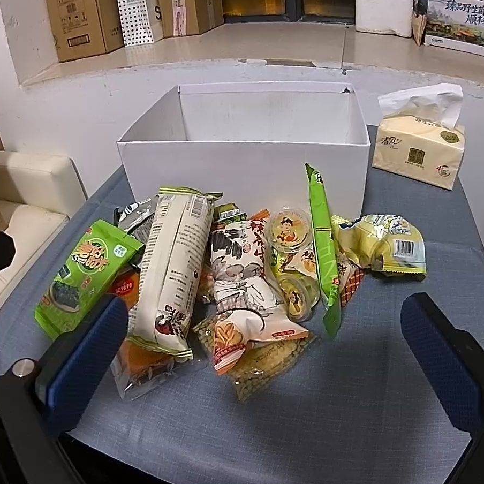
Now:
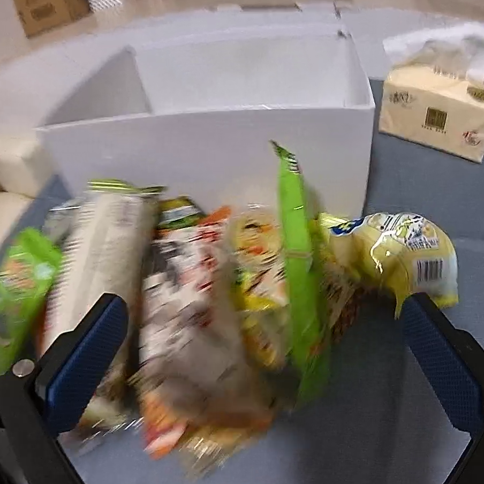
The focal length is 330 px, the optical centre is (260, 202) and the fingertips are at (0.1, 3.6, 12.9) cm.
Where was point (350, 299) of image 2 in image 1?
[353, 275]
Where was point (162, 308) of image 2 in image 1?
[227, 270]
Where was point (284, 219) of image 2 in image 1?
[312, 213]
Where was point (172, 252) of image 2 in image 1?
[232, 236]
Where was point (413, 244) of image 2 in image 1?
[393, 231]
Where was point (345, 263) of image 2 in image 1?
[347, 249]
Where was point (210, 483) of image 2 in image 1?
[255, 402]
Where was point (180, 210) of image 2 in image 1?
[231, 212]
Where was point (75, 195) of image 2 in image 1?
[136, 199]
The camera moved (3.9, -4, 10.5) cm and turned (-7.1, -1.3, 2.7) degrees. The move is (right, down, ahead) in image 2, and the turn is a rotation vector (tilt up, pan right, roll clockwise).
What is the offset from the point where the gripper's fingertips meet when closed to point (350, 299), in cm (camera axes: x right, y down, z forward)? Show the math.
Same point in image 1: (353, 275)
Lens distortion: small
Corrected for the turn = (353, 275) rotated by (7.1, 1.3, -2.7) degrees = (362, 229)
Disparity in y = 229 - 299 = -70 px
Pixels from centre = 229 - 202 = 27 px
Depth = (focal length · move down - pixels from centre · move ahead) / disparity = (330 · (-4) - 27 · 10.5) / (-70) = (-1320 - 283.5) / (-70) = -1603.5 / (-70) = 22.9 cm
Right of the camera ≈ 6.6 cm
Down from the camera ≈ 7.1 cm
Offset = (right, down, depth) - fingertips = (6.6, 7.1, 22.9) - (0.1, 3.6, 12.9) = (6.5, 3.5, 10.0) cm
Would closing now pinch that exact spot? no
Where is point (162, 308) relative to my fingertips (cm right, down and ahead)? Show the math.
Same point in image 1: (227, 270)
Lens distortion: too large to triangulate
Depth ≈ 18.7 cm
Right of the camera ≈ -6.0 cm
Down from the camera ≈ 6.4 cm
Offset = (right, down, depth) - fingertips = (-6.0, 6.4, 18.7) - (0.1, 3.6, 12.9) = (-6.1, 2.8, 5.8) cm
Would closing now pinch that exact spot? no
